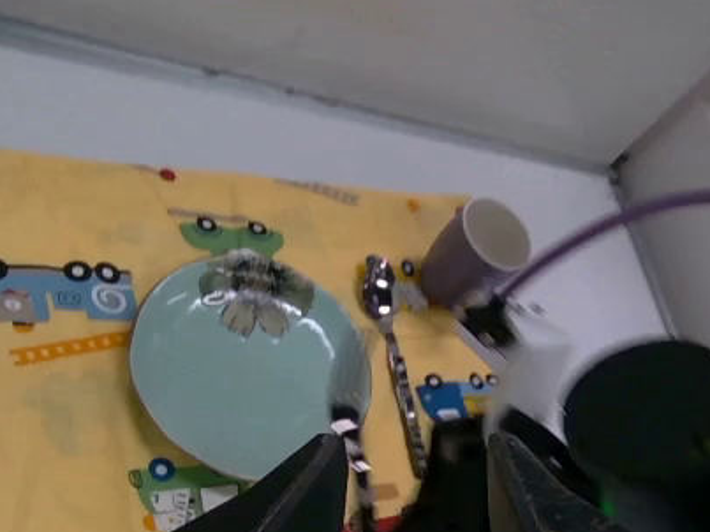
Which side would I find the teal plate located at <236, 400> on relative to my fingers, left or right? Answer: Easy: left.
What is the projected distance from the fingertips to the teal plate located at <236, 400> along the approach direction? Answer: Estimated 24.4 cm.
